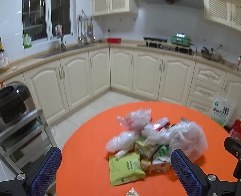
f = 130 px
The picture puts the spot at x=118, y=6 at a depth of 6.1 ft.
From where the picture was taken, the spot at x=157, y=46 is about 5.9 ft away.
distance from the spot at x=157, y=46 to the spot at x=82, y=18 is roughly 4.3 ft
The z-distance from the camera to the spot at x=82, y=18 is 6.3 ft.
From the lens, the spot at x=103, y=47 is about 6.0 ft away.
Taking depth into account, the spot at x=126, y=82 and the spot at x=190, y=100 are 3.3 ft apart.
The spot at x=190, y=100 lies at roughly 5.4 ft from the camera.
The spot at x=103, y=47 lies at a distance from the spot at x=118, y=6 of about 2.7 ft.
